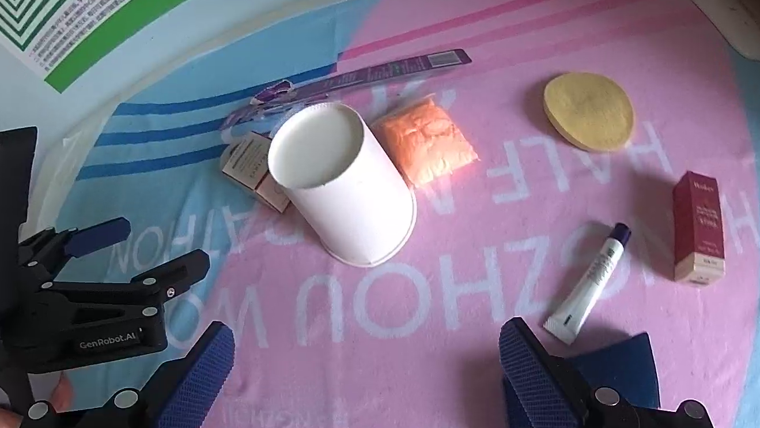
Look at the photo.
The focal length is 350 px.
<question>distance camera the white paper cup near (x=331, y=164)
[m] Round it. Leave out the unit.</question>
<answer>0.16</answer>
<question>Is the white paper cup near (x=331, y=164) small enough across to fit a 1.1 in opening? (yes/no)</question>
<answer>no</answer>
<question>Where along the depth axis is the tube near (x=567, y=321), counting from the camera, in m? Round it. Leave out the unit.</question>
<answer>0.18</answer>
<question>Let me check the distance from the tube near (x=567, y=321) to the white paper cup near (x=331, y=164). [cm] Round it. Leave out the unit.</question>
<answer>16</answer>
